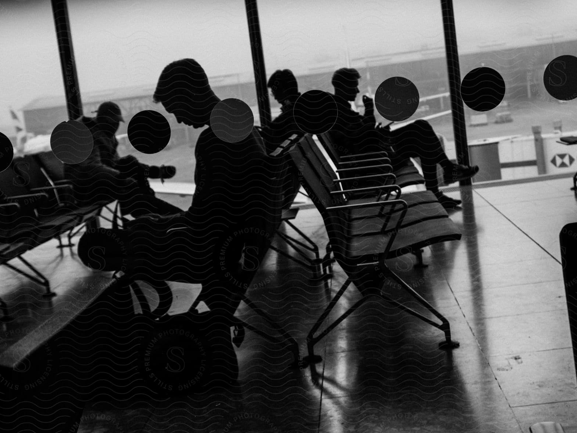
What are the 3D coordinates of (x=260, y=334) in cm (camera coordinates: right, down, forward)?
(-10, 44, 228)

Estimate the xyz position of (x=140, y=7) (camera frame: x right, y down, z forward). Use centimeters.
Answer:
(-72, -102, 300)

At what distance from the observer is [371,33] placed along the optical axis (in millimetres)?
2985

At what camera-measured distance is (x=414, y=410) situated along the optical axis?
1803mm

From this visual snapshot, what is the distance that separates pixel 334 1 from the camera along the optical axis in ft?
10.0

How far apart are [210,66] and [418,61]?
143cm

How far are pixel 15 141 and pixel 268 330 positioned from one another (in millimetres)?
1776

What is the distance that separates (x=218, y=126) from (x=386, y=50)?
4.81 ft

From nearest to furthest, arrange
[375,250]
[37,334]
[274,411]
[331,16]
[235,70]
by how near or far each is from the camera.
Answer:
[37,334]
[274,411]
[375,250]
[331,16]
[235,70]

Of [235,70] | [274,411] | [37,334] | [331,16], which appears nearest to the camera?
[37,334]

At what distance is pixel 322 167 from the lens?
2958 millimetres

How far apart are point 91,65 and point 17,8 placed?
1.34 metres

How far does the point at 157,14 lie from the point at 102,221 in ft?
7.41

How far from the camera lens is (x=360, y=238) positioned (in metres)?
2.51

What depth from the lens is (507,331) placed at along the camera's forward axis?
2.23 metres

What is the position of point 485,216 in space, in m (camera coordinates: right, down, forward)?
(1.24, 0.00, 3.86)

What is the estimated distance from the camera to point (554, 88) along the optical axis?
1143mm

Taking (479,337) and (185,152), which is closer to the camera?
(479,337)

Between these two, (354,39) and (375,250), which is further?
(354,39)

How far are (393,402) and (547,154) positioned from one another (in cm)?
275

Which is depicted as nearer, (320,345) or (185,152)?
(320,345)

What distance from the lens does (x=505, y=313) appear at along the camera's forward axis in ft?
7.80

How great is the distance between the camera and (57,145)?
1177 mm
